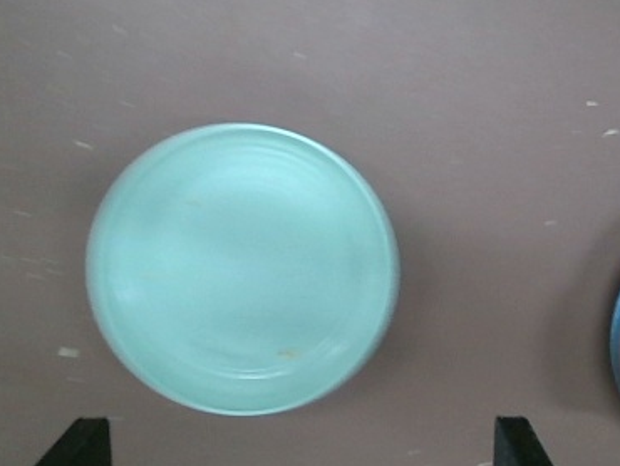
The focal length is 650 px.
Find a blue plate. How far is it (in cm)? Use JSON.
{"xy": [245, 262], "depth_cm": 44.7}
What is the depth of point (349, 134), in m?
0.445
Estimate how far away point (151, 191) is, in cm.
43.1
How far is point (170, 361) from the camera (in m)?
0.448
